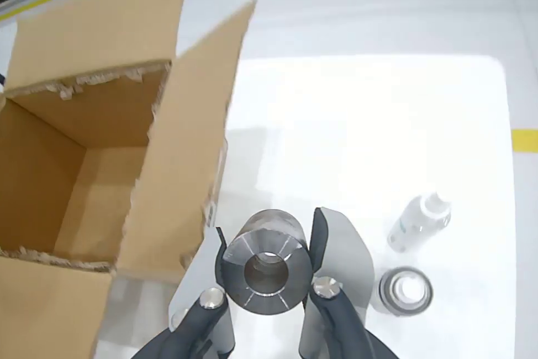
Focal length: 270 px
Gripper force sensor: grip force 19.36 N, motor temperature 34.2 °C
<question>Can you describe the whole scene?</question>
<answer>Two gripper fingers at the bottom of the view are holding a shiny grey cylinder with a round hole in its end. On the left is an open brown cardboard box with torn edges, and it looks empty. On the right, a small white bottle and a round container with a grey rim and a white top are on a white surface.</answer>
<question>gripper aperture needed for the object seen at column 404, row 291? Report lengths in cm.</question>
<answer>I'd estimate 4.4cm.</answer>
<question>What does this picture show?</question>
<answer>A gripper holds a grey metal cylinder with a hole in its end above a white surface, near an open cardboard box and two small containers.</answer>
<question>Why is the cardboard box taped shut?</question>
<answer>It isn't taped shut; its flaps are open.</answer>
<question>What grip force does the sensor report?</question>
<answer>19.36 N</answer>
